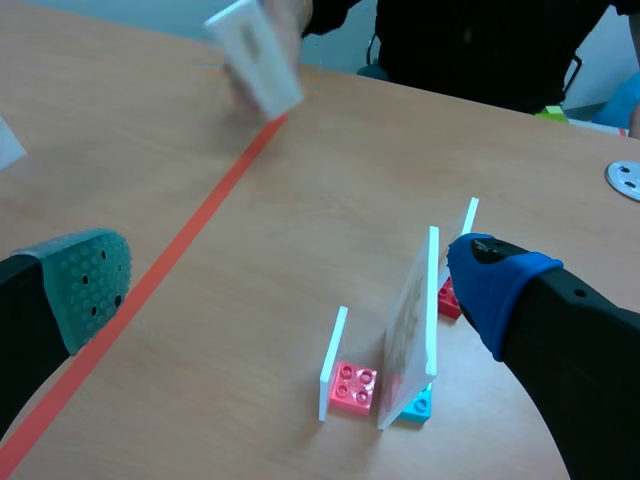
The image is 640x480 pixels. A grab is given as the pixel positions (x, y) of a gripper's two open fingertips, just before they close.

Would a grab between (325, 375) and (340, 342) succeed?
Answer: No

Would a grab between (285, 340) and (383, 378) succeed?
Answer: No

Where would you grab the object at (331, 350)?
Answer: [[314, 353], [352, 363]]

